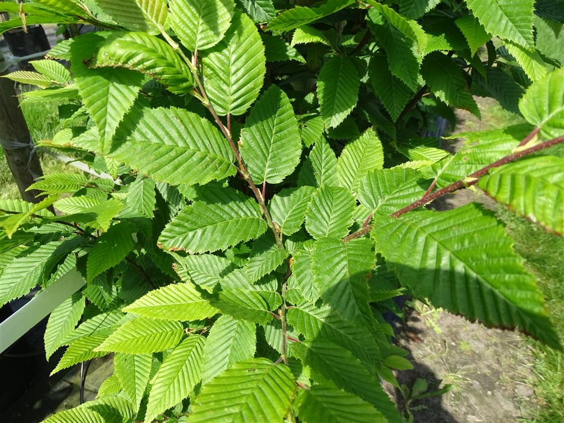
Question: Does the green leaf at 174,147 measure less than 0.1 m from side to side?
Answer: yes

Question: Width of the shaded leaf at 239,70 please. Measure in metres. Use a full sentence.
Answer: The true width of the shaded leaf at 239,70 is 0.047 m.

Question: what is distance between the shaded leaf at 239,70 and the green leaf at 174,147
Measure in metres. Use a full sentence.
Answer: The Euclidean distance from the shaded leaf at 239,70 to the green leaf at 174,147 measures 0.078 m.

